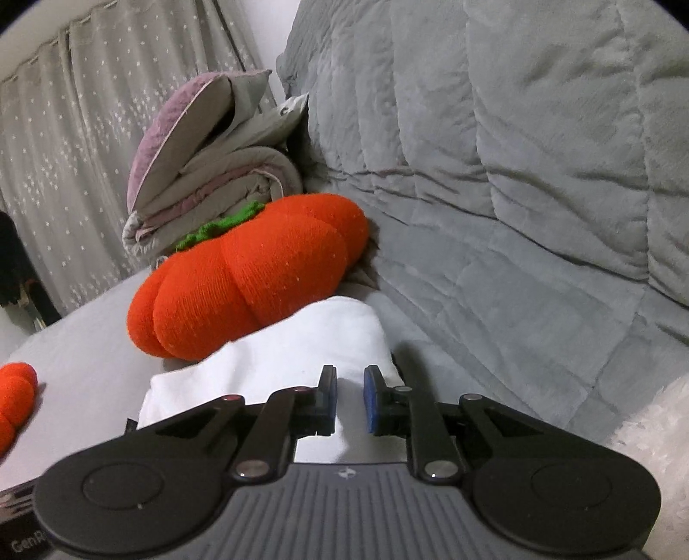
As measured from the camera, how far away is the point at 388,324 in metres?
0.301

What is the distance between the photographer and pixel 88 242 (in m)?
1.873

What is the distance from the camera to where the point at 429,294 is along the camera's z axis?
0.907 feet

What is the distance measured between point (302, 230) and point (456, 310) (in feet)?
0.604

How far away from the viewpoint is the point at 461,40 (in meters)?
0.180

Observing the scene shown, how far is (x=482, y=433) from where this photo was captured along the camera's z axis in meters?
0.066

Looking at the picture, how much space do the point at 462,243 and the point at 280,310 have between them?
0.618ft

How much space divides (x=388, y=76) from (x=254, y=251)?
26.2cm

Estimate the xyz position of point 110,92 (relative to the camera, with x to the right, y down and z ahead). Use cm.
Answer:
(-173.1, -151.9, 150.7)

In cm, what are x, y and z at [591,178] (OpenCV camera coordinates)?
(13.3, -6.4, 12.6)

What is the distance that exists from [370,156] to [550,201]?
1.062 feet

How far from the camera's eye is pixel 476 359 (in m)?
0.209

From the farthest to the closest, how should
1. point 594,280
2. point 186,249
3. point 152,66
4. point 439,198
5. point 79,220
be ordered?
1. point 79,220
2. point 152,66
3. point 186,249
4. point 439,198
5. point 594,280

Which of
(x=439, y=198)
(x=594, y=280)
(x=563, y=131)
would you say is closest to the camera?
(x=563, y=131)

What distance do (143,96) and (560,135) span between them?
8.453ft

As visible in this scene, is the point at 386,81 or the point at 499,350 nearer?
the point at 499,350

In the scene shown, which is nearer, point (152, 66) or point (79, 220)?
point (152, 66)

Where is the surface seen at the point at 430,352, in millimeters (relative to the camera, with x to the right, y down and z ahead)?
(68, 43, 248)

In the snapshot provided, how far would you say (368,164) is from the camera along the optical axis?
0.457 meters

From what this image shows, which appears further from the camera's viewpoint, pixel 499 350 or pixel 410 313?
pixel 410 313

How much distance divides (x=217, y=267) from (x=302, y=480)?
303 millimetres

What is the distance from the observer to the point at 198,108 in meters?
0.559

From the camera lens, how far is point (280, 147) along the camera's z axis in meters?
0.851
